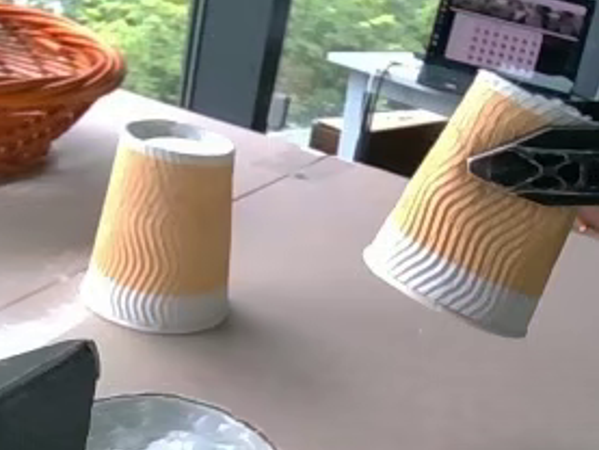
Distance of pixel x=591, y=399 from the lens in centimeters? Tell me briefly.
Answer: Roughly 39.7 cm.
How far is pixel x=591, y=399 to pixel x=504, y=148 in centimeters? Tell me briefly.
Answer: Approximately 16.4 cm.
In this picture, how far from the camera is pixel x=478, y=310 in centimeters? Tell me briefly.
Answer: 32.3 cm, roughly.
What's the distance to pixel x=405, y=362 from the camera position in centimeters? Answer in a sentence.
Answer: I'd estimate 39.4 cm.
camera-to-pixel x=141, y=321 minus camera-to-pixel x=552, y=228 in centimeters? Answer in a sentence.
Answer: Pixel x=141, y=321 sits 6.1 cm further back.
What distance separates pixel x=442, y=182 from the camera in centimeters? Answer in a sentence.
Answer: That's 31.9 cm.
